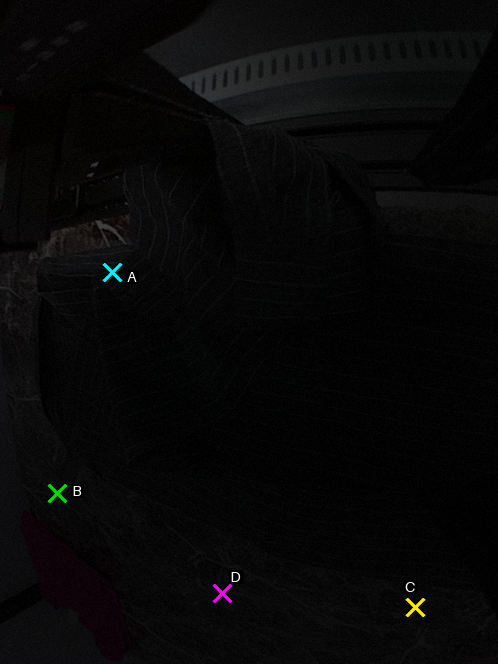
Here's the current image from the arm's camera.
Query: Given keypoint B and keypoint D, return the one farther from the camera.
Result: Keypoint B.
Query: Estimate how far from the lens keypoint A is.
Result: Roughly 256 mm.
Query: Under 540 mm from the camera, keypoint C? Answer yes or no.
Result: Yes.
